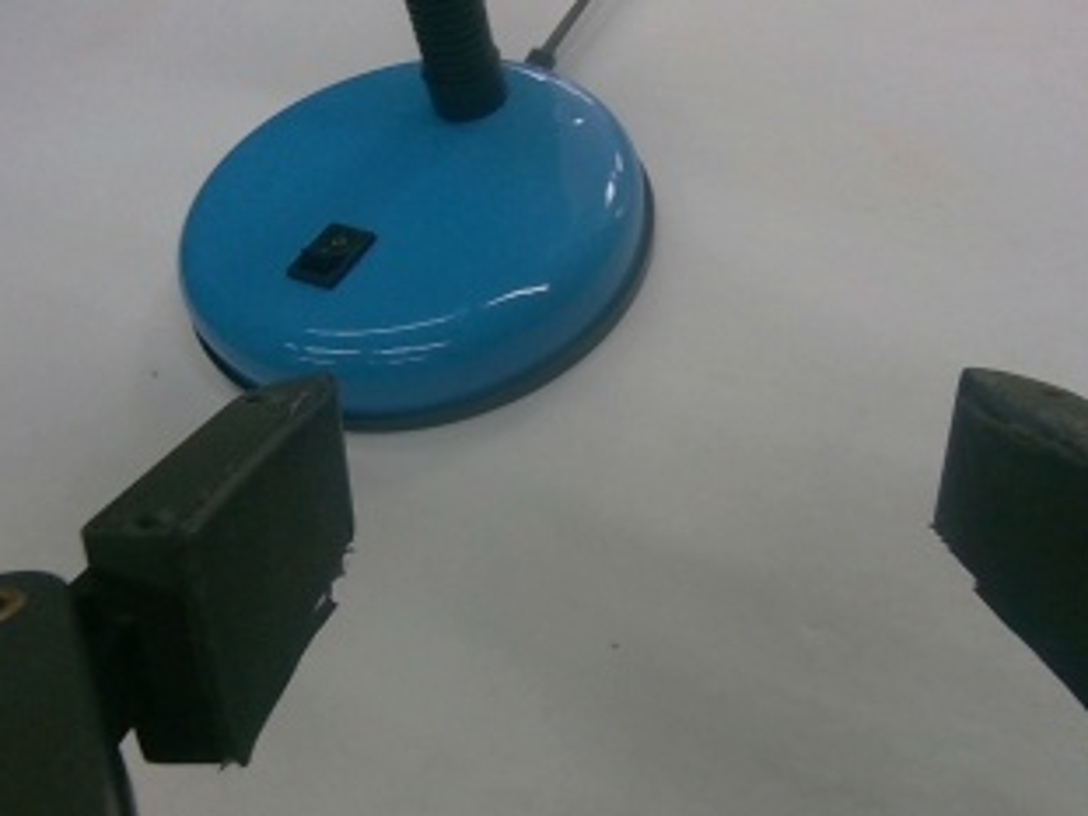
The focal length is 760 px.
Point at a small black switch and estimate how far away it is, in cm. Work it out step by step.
Location: (330, 253)
Endpoints: (304, 281), (356, 229)
Apparent size = sqrt((356 - 304)**2 + (281 - 229)**2) = 74 px
True size ~ 2.0 cm
Depth = focal length * true size / apparent size = 760 * 2.0 / 74 = 20.5 cm
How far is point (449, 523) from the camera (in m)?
0.18
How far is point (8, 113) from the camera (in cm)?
31.2
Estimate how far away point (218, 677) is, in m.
0.07
